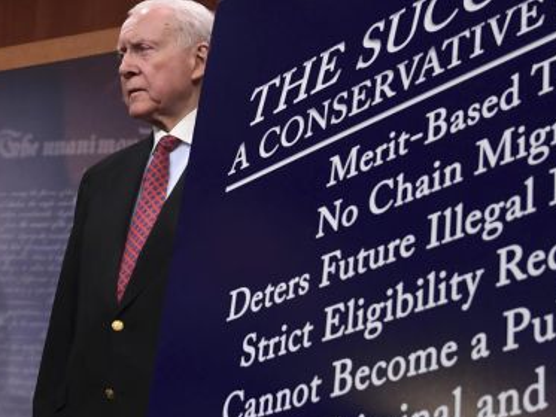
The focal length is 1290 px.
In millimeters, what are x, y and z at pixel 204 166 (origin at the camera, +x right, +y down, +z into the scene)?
(-89, -52, 1560)

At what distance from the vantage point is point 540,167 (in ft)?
3.82

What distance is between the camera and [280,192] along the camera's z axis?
1.43m

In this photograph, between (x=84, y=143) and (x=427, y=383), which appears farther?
(x=84, y=143)

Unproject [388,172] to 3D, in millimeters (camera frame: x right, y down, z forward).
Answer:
(111, -37, 1316)

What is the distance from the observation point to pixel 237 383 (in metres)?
1.33

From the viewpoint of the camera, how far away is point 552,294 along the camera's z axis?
1087 millimetres

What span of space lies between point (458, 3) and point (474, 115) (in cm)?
15

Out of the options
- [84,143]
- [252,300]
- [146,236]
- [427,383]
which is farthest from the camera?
[84,143]

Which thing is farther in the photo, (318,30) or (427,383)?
(318,30)

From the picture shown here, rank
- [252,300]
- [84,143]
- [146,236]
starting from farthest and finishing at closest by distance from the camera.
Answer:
[84,143] > [146,236] > [252,300]

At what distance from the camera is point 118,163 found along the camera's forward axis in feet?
8.33

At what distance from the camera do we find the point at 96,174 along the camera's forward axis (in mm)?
2564

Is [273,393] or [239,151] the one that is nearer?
[273,393]

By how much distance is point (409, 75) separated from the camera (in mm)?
1356

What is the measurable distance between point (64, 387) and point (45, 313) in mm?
1107

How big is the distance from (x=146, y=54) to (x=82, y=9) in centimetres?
149

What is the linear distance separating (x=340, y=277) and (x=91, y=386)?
39.7 inches

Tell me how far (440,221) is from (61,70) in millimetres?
2575

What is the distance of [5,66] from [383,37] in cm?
262

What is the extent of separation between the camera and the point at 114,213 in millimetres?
2410

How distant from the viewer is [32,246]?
3.45 metres

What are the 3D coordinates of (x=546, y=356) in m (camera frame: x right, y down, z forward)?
(0.21, 0.12, 1.06)
